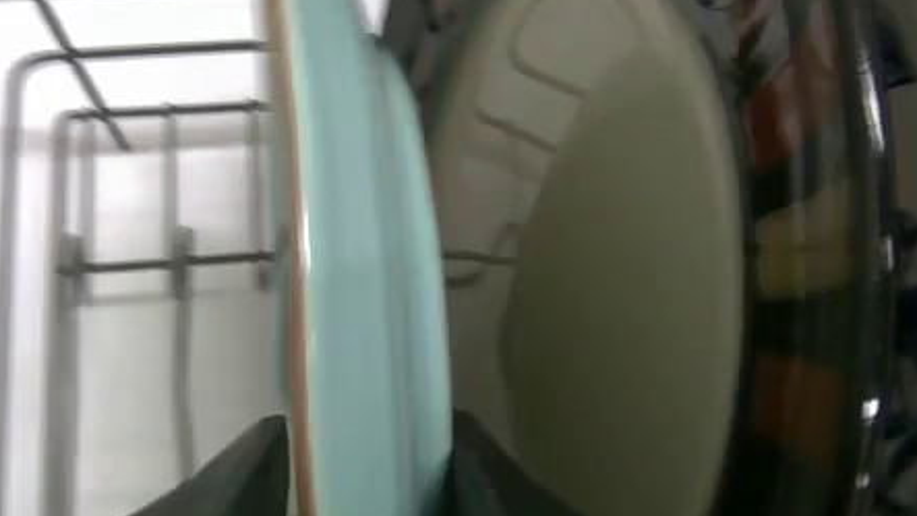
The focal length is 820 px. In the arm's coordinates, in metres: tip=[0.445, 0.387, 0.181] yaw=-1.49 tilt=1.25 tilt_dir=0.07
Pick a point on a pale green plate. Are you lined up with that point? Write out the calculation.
Pale green plate: at (361, 303)
Going straight down, the gripper lands at: (366, 434)
Offset right in the image ≈ 0.001 m
Offset up in the image ≈ 0.007 m
Image right, in the arm's axes = (cos(yaw), sin(yaw)) = (cos(-1.49), sin(-1.49)) = (0.081, -0.997)
Image up, in the arm's axes = (-sin(yaw), cos(yaw)) = (0.997, 0.081)
Move = offset right * image right + offset up * image up = 0.001 * (0.081, -0.997) + 0.007 * (0.997, 0.081) = (0.007, 0.000) m
New position = tip + move = (0.445, 0.387) + (0.007, 0.000) = (0.452, 0.387) m
Length of the move = sqrt(0.007^2 + 0.000^2) = 0.007 m
Lined up (within 0.02 m)? 0.007 < 0.02, so yes
